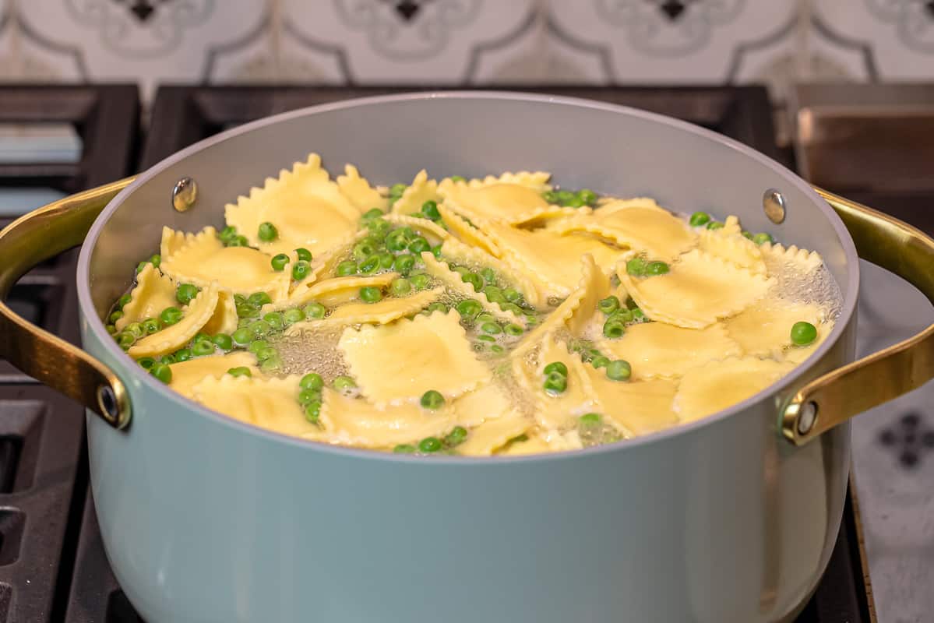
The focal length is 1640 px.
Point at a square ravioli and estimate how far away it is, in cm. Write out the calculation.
Position in the image: (412, 360)
Opposite edges: (345, 357), (488, 369)
Size in the image = √((488 - 345)² + (369 - 357)²) = 144 px
Real size ≈ 5.1 cm
Depth = focal length × real size / size in the image = 1640 × 5.1 / 144 = 58.1 cm
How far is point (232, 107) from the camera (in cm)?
85.2
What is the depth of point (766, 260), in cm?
64.5
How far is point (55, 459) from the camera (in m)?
0.661
